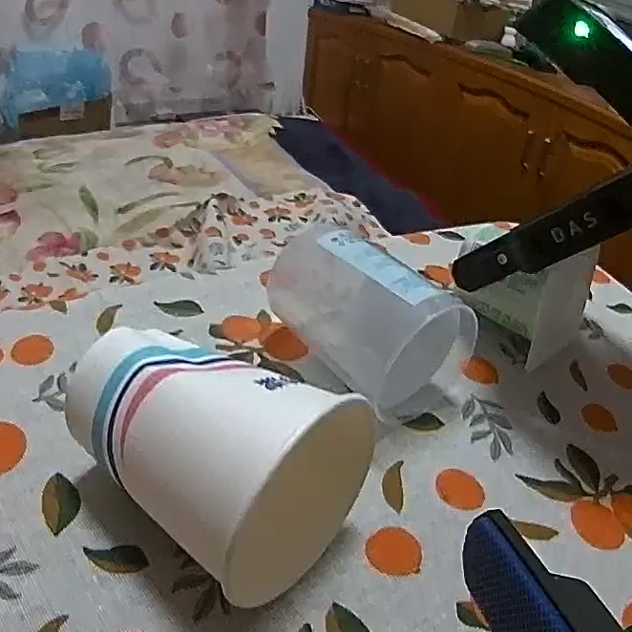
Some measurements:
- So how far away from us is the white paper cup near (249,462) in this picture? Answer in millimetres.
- roughly 143 mm
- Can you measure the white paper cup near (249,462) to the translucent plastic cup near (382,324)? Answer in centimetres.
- roughly 9.9 cm
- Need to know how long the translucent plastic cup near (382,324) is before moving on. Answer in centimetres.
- roughly 8.9 cm
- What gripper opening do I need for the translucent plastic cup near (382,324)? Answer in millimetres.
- roughly 52 mm
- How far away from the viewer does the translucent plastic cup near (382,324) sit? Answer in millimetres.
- roughly 218 mm
